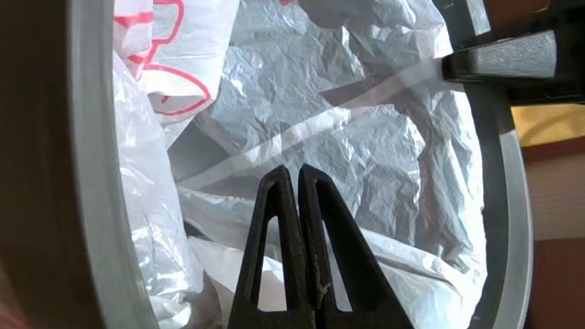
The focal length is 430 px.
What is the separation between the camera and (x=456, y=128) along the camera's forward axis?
0.244 metres

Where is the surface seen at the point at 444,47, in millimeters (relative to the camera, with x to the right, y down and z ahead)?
(82, -63, 250)

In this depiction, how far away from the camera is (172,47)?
0.555 feet

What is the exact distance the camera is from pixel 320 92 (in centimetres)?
24.3

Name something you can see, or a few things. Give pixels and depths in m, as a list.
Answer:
- new bag (335, 108): 0.243 m

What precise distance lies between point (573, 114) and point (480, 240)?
0.716 meters

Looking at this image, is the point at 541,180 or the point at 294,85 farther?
the point at 541,180

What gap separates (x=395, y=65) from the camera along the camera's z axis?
0.796ft

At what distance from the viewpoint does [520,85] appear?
0.256 m

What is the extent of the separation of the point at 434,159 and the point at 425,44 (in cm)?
6.2

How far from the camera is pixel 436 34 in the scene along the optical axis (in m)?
0.245

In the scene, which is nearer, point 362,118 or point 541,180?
point 362,118

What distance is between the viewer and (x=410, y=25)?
24.1 cm

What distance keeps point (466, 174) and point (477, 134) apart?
31 mm

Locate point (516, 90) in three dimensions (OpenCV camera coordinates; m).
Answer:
(0.128, -0.042, 0.266)

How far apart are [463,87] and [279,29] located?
10.7cm

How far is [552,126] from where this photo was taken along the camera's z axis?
816 millimetres

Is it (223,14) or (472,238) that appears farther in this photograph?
(472,238)
